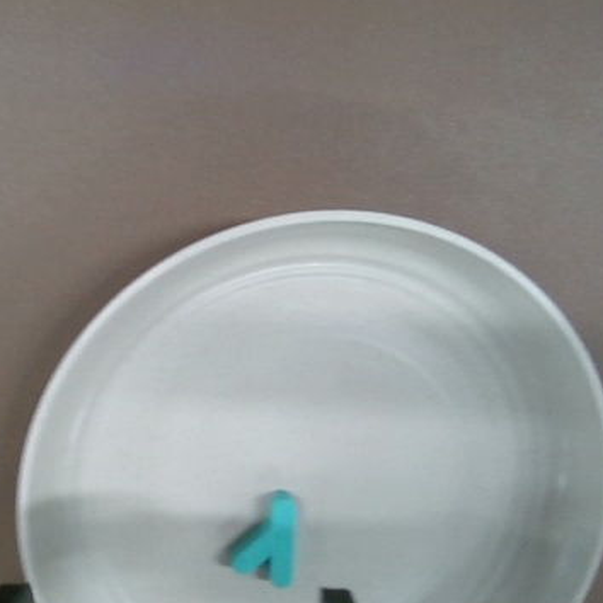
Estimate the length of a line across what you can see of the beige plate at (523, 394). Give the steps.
Physical size ≈ 19.6 cm
Edges: (28, 578), (601, 387)
Size in pixels = √((601 − 28)² + (578 − 387)²) = 604 px
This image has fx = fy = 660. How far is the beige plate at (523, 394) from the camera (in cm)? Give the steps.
Distance = focal length × physical size ÷ size in pixels = 660 × 19.6 ÷ 604 = 21.4 cm
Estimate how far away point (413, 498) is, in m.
0.237
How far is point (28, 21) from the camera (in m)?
0.197
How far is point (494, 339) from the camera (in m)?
0.216
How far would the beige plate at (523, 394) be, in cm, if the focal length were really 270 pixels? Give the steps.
Distance = focal length × physical size ÷ size in pixels = 270 × 19.6 ÷ 604 = 8.8 cm
